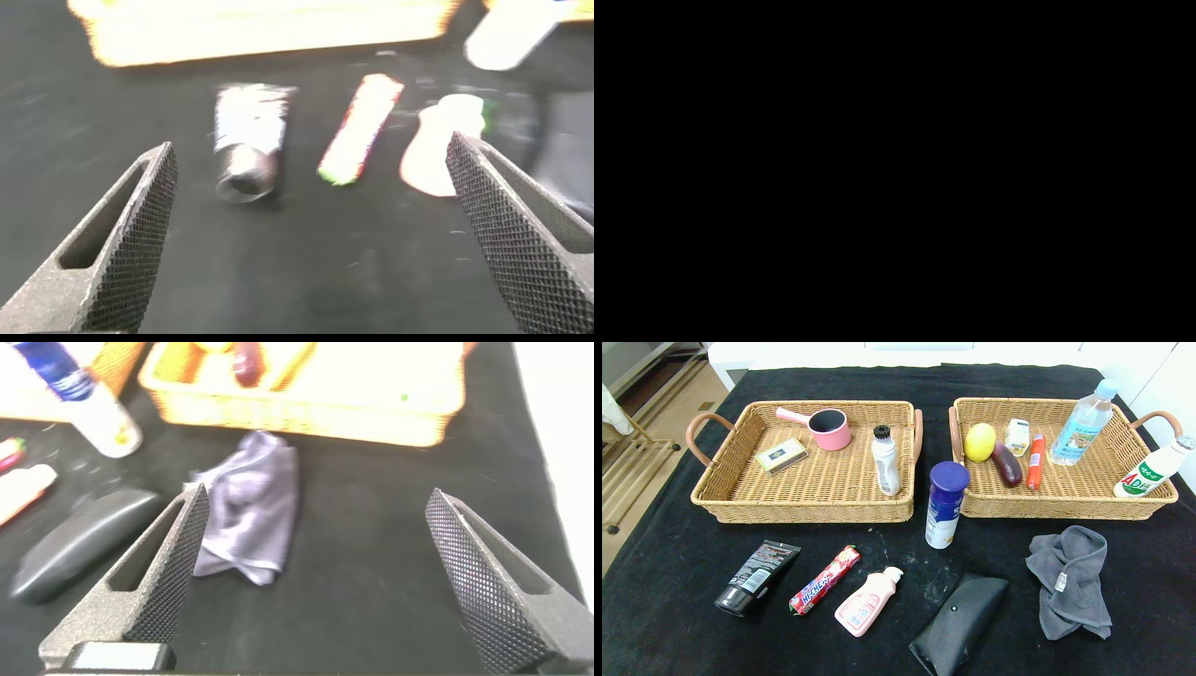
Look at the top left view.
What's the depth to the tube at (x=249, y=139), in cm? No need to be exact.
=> Roughly 32 centimetres.
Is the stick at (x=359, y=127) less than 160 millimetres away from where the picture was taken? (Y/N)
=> N
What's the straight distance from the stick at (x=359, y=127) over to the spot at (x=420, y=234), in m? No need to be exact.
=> That's roughly 0.12 metres.
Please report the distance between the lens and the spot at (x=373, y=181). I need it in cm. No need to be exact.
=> Roughly 36 centimetres.
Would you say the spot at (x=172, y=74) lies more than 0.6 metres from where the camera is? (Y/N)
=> N
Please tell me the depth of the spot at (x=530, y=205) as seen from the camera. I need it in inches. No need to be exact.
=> Depth: 4 inches.
